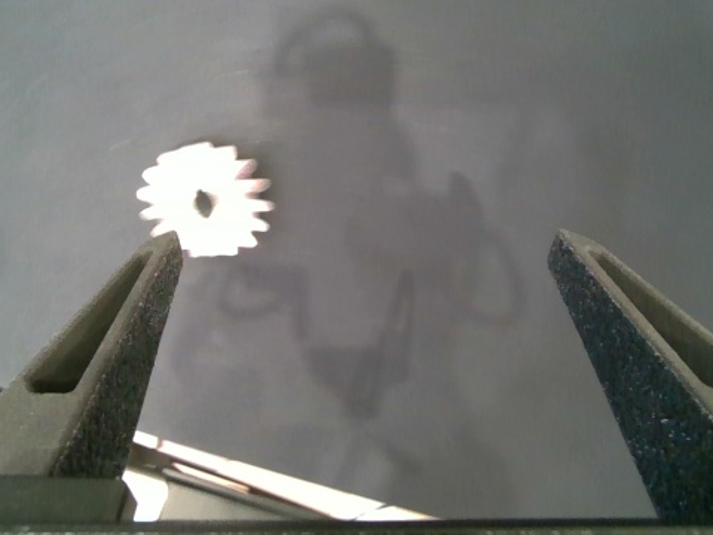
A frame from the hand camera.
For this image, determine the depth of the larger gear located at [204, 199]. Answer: It's about 8.1 in away.
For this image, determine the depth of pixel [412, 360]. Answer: It's about 10.7 in away.
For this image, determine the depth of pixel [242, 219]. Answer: It's about 8.0 in away.
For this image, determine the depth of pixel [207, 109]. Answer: It's about 8.4 in away.
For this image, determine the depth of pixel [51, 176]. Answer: It's about 8.7 in away.
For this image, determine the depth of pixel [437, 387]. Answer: It's about 11.0 in away.
